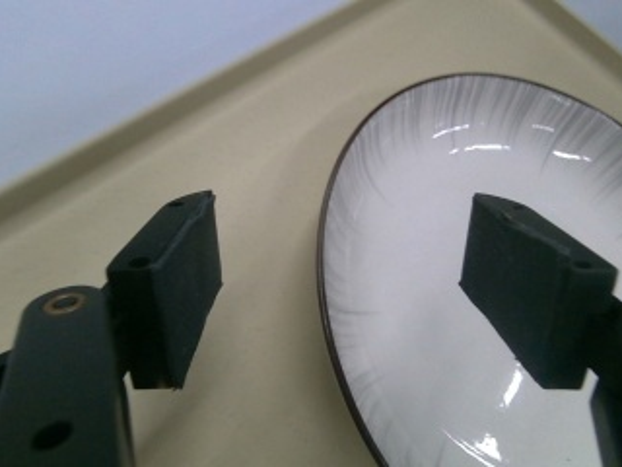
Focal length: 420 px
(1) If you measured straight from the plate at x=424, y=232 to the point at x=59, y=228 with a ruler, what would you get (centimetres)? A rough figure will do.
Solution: 13
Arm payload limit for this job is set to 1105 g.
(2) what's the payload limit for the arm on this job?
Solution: 1105 g
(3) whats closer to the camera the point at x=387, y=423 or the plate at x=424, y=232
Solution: point at x=387, y=423
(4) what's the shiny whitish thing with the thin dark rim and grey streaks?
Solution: It's a glazed plate or shallow dish.
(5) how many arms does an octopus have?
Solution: An octopus has eight arms.
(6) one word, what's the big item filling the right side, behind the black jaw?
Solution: plate
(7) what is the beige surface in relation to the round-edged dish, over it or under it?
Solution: under the dish
